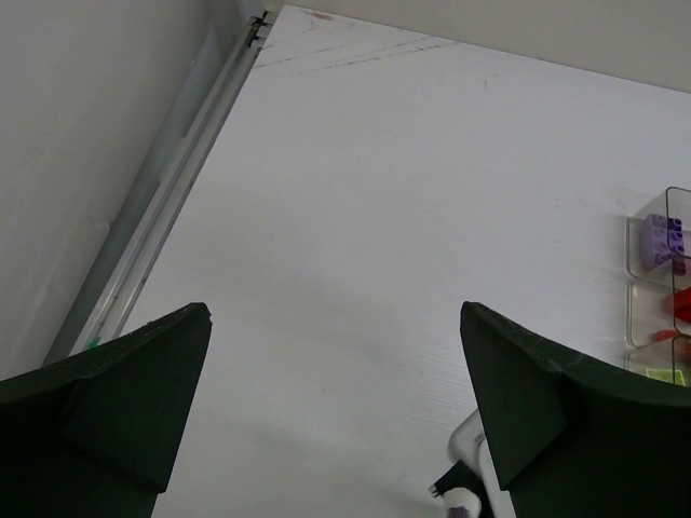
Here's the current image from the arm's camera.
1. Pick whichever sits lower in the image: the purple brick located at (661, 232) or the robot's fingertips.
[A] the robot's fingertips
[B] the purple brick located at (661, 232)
[A] the robot's fingertips
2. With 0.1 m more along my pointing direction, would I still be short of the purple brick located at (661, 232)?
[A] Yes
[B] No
[A] Yes
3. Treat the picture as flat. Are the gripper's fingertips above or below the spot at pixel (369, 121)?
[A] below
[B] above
[A] below
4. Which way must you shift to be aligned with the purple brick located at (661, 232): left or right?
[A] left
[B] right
[B] right
